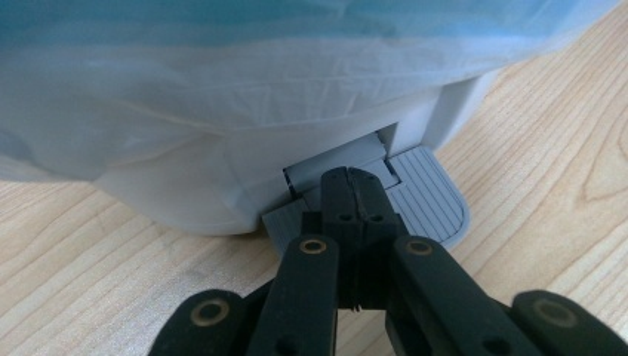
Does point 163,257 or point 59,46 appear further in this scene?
point 163,257

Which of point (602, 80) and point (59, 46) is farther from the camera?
point (602, 80)

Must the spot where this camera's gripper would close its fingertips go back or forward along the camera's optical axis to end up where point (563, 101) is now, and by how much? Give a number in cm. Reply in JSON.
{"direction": "forward", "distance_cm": 3.1}

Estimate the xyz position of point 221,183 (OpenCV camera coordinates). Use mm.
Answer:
(-25, 1, 86)

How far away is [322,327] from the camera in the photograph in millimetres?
50

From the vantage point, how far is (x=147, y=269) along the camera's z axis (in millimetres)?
122

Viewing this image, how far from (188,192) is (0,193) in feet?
0.40

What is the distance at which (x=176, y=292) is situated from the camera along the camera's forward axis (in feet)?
0.38

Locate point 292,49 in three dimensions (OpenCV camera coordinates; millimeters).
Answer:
(-3, -17, 41)

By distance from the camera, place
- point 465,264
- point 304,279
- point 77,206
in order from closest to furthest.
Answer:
1. point 304,279
2. point 465,264
3. point 77,206

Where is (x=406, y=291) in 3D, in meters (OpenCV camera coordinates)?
(0.018, 0.022, 0.063)

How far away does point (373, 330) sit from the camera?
4.19 inches

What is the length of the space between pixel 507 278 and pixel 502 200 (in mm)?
30

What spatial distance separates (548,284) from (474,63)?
0.10 m

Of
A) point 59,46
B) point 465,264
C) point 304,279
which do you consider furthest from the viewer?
point 465,264

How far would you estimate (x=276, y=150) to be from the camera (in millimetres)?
88

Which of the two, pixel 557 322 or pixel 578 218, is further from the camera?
pixel 578 218

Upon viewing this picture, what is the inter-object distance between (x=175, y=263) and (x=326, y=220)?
2.98 inches

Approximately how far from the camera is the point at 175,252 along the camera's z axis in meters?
0.12

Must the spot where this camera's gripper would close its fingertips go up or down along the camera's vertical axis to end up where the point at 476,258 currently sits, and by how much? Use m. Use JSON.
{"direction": "down", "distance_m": 0.022}

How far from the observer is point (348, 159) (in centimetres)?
10.1

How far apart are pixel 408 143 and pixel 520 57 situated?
0.177ft

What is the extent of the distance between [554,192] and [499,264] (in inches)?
1.55

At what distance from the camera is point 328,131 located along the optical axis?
0.302 ft

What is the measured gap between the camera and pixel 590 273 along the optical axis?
0.11 metres

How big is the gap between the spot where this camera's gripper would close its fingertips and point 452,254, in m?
0.05

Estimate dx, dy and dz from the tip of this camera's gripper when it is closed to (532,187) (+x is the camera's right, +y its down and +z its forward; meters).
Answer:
(0.077, -0.004, 0.013)
